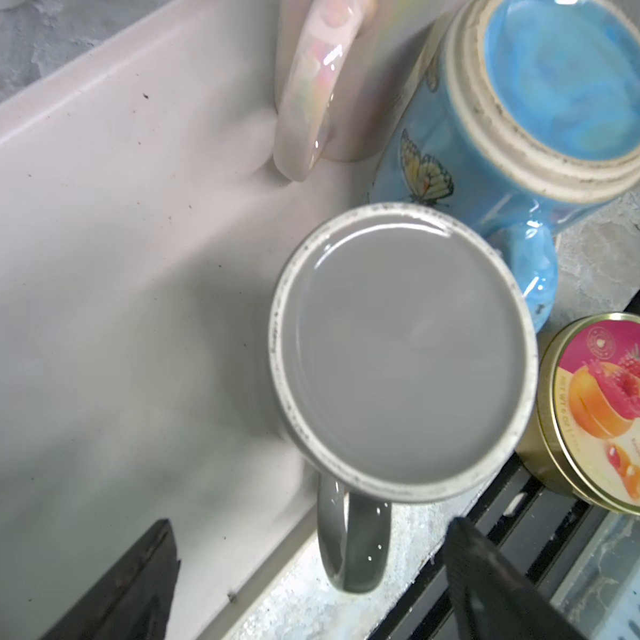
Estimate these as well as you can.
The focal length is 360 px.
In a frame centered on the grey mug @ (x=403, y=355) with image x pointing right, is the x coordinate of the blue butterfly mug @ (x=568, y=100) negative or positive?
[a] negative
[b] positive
b
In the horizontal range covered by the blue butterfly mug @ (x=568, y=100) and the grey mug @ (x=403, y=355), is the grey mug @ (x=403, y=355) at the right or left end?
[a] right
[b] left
b
